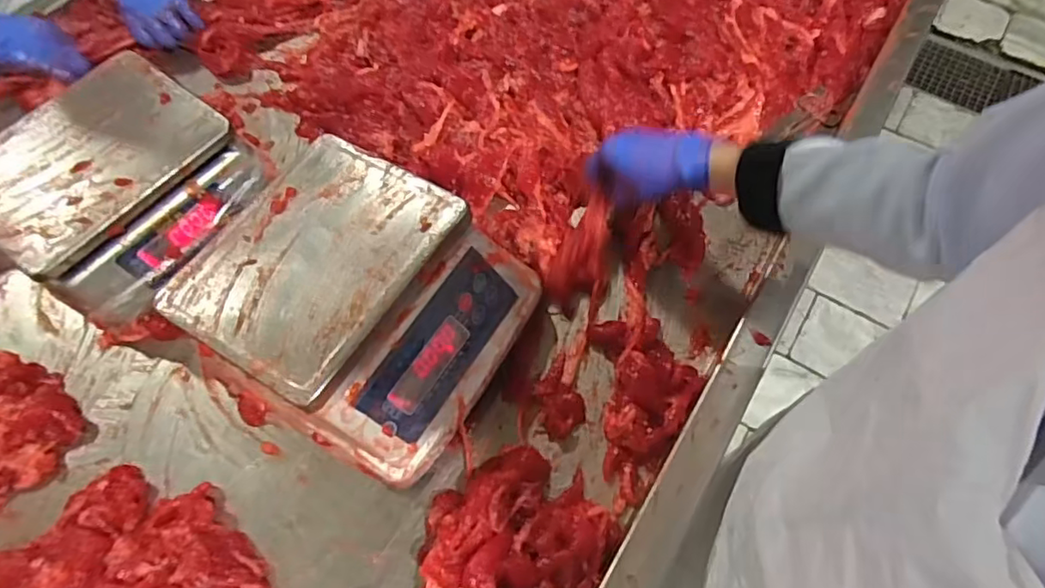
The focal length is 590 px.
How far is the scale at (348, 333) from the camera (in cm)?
53.4
